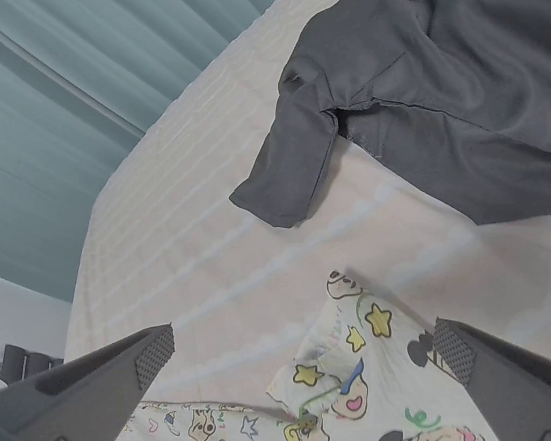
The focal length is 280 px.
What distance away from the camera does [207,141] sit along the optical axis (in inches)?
22.29

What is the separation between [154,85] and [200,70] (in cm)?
21.7

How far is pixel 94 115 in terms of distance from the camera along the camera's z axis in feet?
3.616

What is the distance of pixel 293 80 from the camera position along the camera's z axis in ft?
1.022

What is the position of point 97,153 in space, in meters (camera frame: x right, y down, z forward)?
(-0.894, -0.310, 1.234)

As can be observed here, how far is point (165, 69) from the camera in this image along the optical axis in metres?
1.065

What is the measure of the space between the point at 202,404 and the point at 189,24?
4.090 ft

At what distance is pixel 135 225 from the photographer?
0.647 m

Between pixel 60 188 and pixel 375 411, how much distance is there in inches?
67.01

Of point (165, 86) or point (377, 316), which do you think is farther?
point (165, 86)

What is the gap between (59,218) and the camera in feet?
4.696

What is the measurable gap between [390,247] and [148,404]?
0.372 meters

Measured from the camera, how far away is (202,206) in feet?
1.499

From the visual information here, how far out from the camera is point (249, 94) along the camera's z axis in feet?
1.713

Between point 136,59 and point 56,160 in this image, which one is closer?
point 136,59

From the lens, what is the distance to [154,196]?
638mm

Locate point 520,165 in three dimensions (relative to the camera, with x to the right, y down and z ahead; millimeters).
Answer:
(153, -31, 133)

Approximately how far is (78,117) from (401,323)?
144.7 centimetres

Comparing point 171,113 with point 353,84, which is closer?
point 353,84

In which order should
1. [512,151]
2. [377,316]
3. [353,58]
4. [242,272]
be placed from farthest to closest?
[242,272]
[353,58]
[377,316]
[512,151]

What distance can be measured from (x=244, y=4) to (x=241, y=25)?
0.091 metres

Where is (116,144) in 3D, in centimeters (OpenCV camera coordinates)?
(-78.5, -35.5, 123.1)

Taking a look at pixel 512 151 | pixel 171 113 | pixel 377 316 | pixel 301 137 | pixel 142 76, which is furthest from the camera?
pixel 142 76
